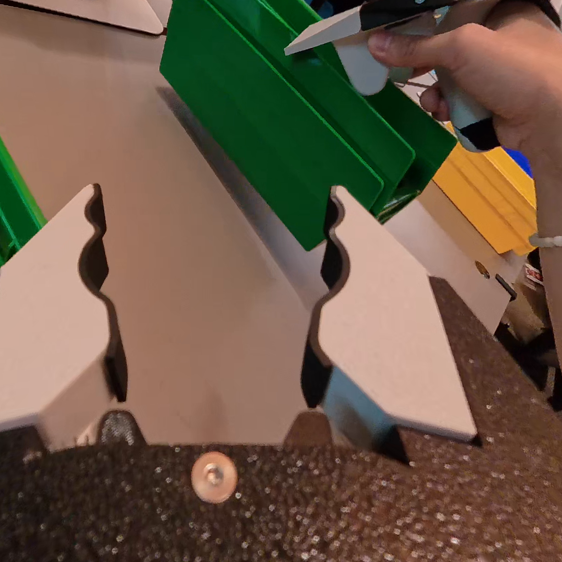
The point at column 515, row 129 vs the point at column 338, row 310, which is nearer the lens? Tell me briefly.
=> The point at column 338, row 310.
The point at column 299, row 401 vs the point at column 396, row 420, which is nearer the lens? Tell me briefly.
=> The point at column 396, row 420.
The point at column 221, row 301 vs the point at column 4, row 274, which is nearer the lens? Tell me briefly.
=> The point at column 4, row 274.
how far between the point at column 221, row 301 and the grey tabletop at column 81, row 88
Report lengths in centimeters. No need to be exact. Tell me briefly.
=> Approximately 25 centimeters.
Give an estimate of the distance between the point at column 299, row 401 and the point at column 515, row 129. Report lengths in centimeters. No need to be exact. Tell me briefly.
=> It's about 24 centimeters.
I need the actual distance from the point at column 338, row 310 to the point at column 4, row 274, not the on-screen one. Report lengths in centimeters. No need to be exact. Tell me briefly.
=> About 8 centimeters, straight-line.
